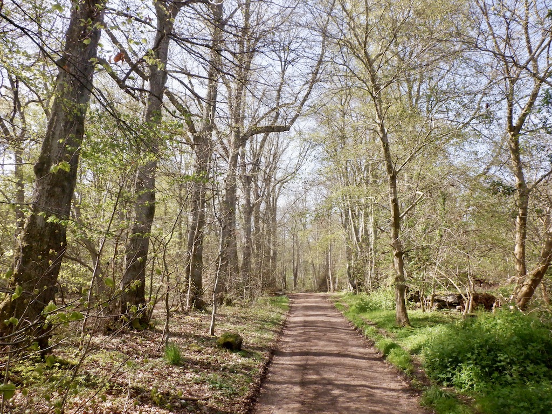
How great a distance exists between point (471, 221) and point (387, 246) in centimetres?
433

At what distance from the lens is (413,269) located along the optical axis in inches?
491

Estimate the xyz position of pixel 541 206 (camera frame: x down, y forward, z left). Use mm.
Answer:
(-7, 7816, -6586)

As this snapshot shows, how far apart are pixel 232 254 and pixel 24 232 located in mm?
9843

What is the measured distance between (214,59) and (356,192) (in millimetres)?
7243

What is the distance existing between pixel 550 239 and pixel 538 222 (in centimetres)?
175

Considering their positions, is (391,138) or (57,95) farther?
(391,138)

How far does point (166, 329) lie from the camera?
6.63m

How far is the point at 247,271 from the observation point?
619 inches

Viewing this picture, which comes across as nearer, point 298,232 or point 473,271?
point 473,271

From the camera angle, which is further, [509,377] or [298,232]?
[298,232]

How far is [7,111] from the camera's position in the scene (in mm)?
11750

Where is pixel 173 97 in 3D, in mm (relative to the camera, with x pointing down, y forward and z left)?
(-3776, 10898, 3533)

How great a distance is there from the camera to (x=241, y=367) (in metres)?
6.62

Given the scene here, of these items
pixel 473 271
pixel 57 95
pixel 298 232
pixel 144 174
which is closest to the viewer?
pixel 57 95

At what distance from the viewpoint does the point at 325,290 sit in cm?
3828

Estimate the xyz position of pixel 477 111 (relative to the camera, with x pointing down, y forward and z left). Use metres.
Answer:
(-2.47, 8.17, -5.24)

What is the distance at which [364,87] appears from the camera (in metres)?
10.2

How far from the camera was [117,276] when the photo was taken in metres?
8.04

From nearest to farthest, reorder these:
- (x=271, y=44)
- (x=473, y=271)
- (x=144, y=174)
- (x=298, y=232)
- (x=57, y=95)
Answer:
1. (x=57, y=95)
2. (x=271, y=44)
3. (x=144, y=174)
4. (x=473, y=271)
5. (x=298, y=232)

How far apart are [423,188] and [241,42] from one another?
7324 millimetres

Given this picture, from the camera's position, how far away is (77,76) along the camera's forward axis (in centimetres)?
373

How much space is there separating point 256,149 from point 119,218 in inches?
465
